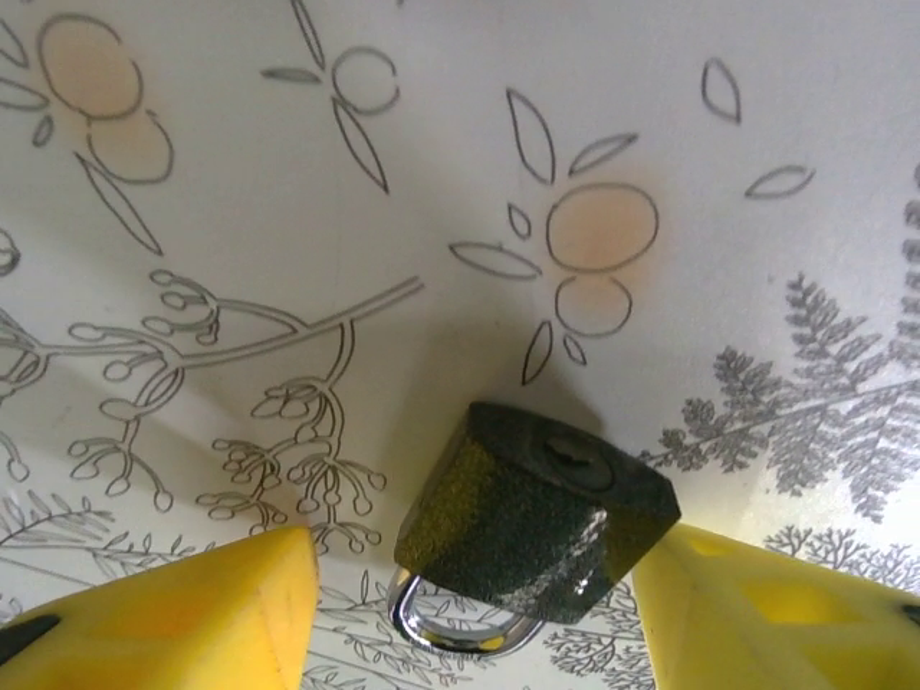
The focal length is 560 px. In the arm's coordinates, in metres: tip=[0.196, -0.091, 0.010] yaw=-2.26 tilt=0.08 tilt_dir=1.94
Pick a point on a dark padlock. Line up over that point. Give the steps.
Dark padlock: at (532, 516)
Going straight down, the gripper lands at: (475, 550)
Gap right in the picture ~ 0.008 m
Gap up in the picture ~ 0.021 m
Picture right, in the arm's axes = (cos(yaw), sin(yaw)) = (cos(-2.26), sin(-2.26)) = (-0.636, -0.772)
Picture up, in the arm's axes = (-sin(yaw), cos(yaw)) = (0.772, -0.636)
Move = gap right * picture right + gap up * picture up = 0.008 * (-0.636, -0.772) + 0.021 * (0.772, -0.636) = (0.011, -0.020) m
Goal = tip + move = (0.196, -0.091) + (0.011, -0.020) = (0.207, -0.111) m
Length of the move = sqrt(0.011**2 + (-0.020)**2) = 0.023 m
Lined up to begin with (within 0.02 m)? 0.023 >= 0.02, so no
